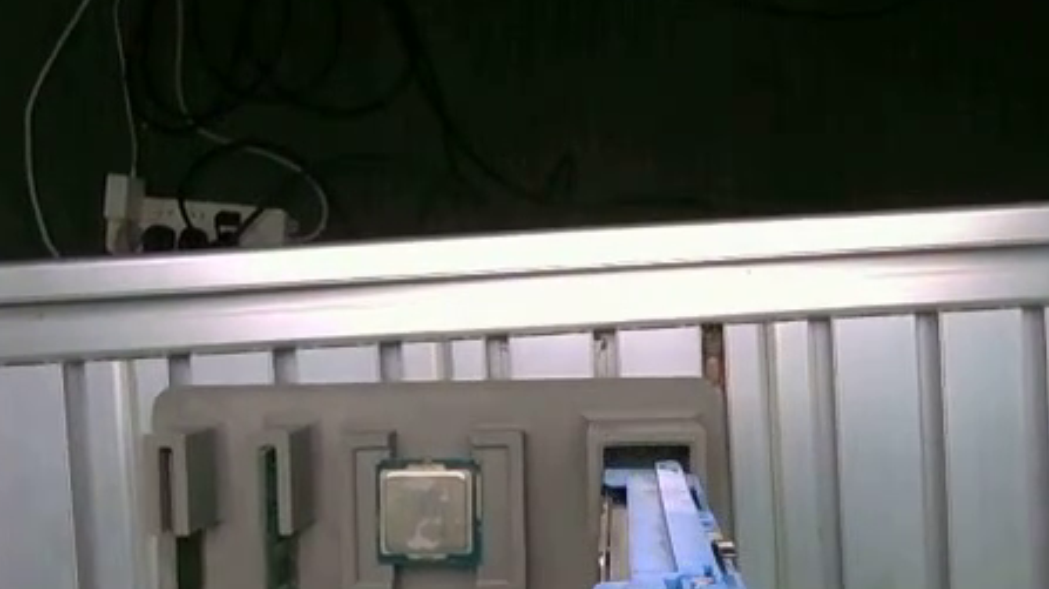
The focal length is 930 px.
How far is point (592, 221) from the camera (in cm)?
118.5
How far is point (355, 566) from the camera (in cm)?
33.0
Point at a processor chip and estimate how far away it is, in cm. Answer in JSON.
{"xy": [428, 522], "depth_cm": 32.7}
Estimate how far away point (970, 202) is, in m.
1.187
